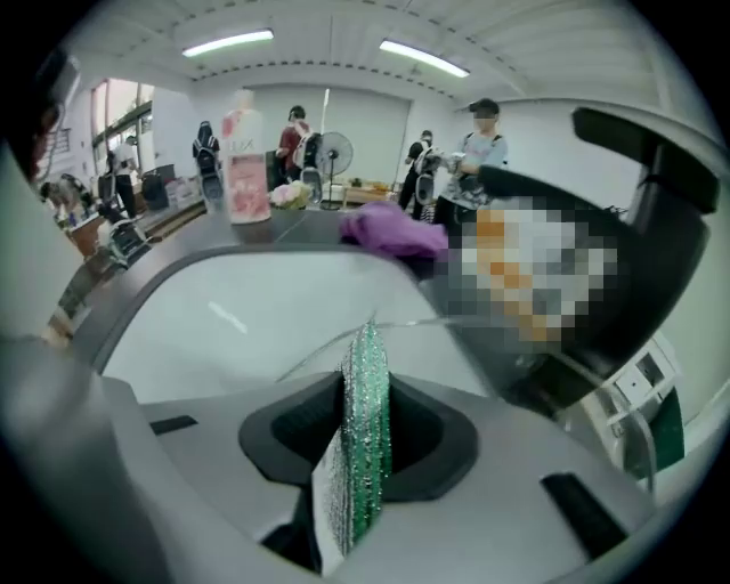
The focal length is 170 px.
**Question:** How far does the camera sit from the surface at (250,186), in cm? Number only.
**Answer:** 22.4

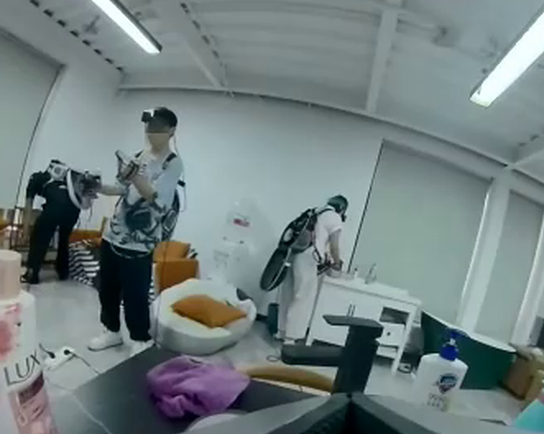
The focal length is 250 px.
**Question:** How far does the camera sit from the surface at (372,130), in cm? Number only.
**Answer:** 295.6

